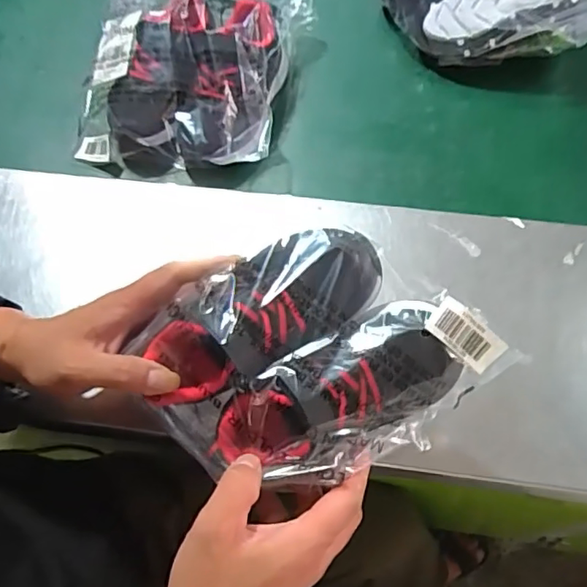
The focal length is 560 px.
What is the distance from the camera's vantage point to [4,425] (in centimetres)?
44.8

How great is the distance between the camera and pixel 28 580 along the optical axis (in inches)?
14.25

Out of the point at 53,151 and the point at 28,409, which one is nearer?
the point at 28,409

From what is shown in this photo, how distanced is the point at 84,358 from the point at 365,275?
0.187 metres

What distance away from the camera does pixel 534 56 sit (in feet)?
2.069

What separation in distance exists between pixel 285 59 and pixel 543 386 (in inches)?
17.44

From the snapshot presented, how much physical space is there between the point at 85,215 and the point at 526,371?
0.436 metres

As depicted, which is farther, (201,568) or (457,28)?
(457,28)

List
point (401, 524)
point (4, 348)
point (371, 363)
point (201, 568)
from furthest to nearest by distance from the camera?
1. point (401, 524)
2. point (4, 348)
3. point (371, 363)
4. point (201, 568)

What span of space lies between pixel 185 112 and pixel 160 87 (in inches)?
1.29

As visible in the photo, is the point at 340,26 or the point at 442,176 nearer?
the point at 442,176

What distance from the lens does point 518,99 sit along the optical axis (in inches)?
24.75

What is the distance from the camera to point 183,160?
60.4 centimetres

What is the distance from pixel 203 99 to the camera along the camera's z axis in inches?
22.80

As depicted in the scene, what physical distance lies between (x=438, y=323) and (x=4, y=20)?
67.2cm

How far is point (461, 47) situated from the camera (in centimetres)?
62.1

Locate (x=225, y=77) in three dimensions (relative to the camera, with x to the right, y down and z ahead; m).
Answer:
(-0.063, -0.205, 0.583)

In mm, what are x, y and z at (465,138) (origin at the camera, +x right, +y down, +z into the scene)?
(182, -160, 606)

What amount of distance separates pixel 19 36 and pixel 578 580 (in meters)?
1.184

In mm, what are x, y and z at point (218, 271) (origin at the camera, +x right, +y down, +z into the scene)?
(-49, -13, 386)

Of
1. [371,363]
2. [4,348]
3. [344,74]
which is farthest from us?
[344,74]

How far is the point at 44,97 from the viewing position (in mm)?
670

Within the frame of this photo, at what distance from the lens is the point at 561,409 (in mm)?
430
